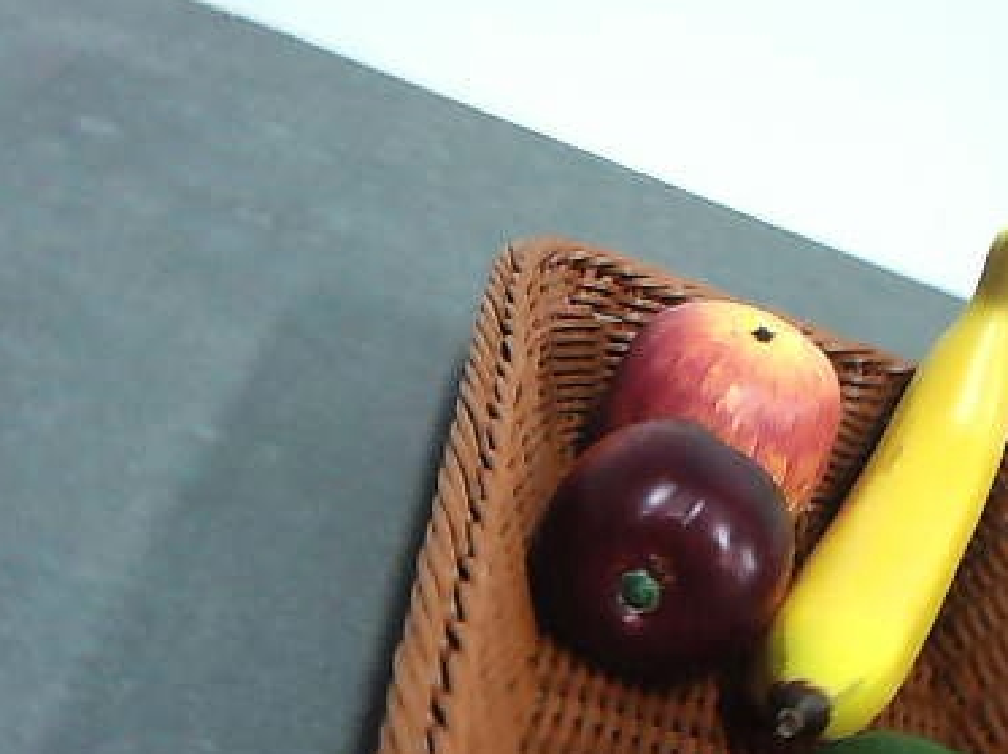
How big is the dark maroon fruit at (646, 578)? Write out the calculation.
Actual size ~ 6.3 cm
Edge pixels: (592, 660), (733, 449)
Size in pixels = sqrt((733 - 592)**2 + (660 - 449)**2) = 254 px
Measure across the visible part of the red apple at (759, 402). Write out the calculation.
Actual size ~ 6.5 cm
Edge pixels: (629, 349), (836, 434)
Size in pixels = sqrt((836 - 629)**2 + (434 - 349)**2) = 224 px
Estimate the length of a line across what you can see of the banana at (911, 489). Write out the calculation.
Actual size ~ 3.6 cm
Edge pixels: (868, 466), (975, 524)
Size in pixels = sqrt((975 - 868)**2 + (524 - 466)**2) = 122 px
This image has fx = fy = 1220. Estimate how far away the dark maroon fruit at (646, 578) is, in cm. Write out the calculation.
Distance = focal length * actual size / size in pixels = 1220 * 6.3 / 254 = 30.3 cm
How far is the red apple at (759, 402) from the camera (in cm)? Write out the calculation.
Distance = focal length * actual size / size in pixels = 1220 * 6.5 / 224 = 35.4 cm
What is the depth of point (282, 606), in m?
0.302
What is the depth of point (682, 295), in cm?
40.8
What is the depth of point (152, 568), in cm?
29.5
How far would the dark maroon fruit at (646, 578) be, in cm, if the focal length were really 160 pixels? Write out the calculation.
Distance = focal length * actual size / size in pixels = 160 * 6.3 / 254 = 4.0 cm
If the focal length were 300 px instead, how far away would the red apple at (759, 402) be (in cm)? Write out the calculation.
Distance = focal length * actual size / size in pixels = 300 * 6.5 / 224 = 8.7 cm
